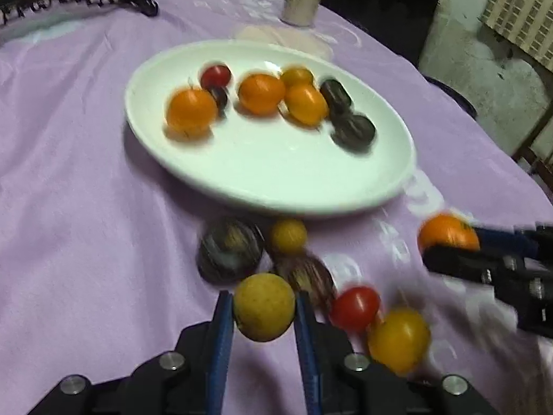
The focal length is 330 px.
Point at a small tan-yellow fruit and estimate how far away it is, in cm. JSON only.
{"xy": [263, 307], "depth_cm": 11.2}
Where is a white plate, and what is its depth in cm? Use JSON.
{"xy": [294, 177], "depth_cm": 25.2}
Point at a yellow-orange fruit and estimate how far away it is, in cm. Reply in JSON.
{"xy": [398, 339], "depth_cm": 15.5}
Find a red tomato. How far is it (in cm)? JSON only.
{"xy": [354, 307], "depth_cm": 16.9}
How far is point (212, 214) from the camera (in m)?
0.219
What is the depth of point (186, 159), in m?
0.236
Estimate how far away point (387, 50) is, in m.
0.545
